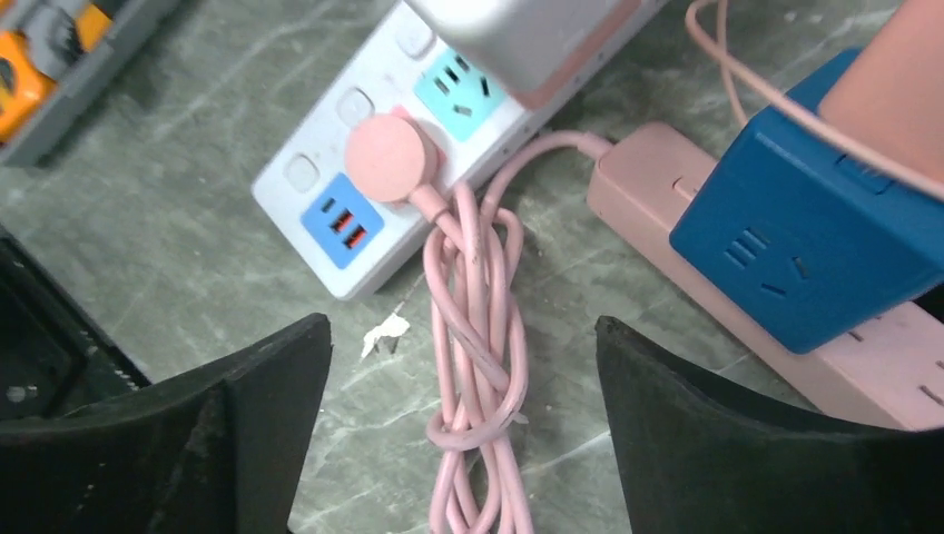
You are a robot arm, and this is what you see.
Are the gripper fingertips closer than 19 cm to the blue cube socket seen at (807,234)? Return a boolean.
true
Which way must you shift to be aligned with the white power strip seen at (355,238): left or right?
left
How far is the pink power strip seen at (869,378) from my fingertips? A rough figure will do.
13 cm
depth of the white power strip seen at (355,238)
A rough figure will do.
23 cm
